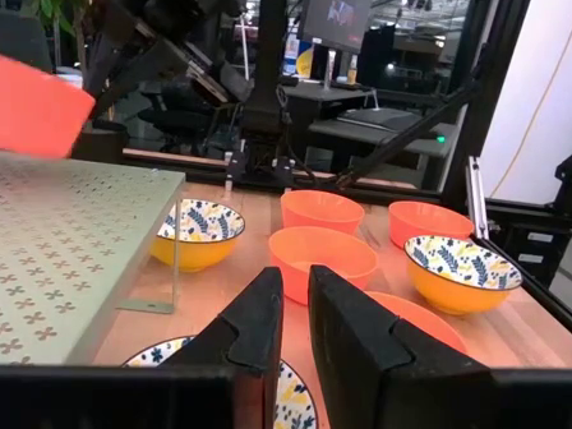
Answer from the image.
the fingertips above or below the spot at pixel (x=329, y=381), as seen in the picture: Above
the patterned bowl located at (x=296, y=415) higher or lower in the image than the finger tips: Lower
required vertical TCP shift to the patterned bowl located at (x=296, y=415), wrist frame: Down: 133 mm
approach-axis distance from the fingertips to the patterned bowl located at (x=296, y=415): 85 mm
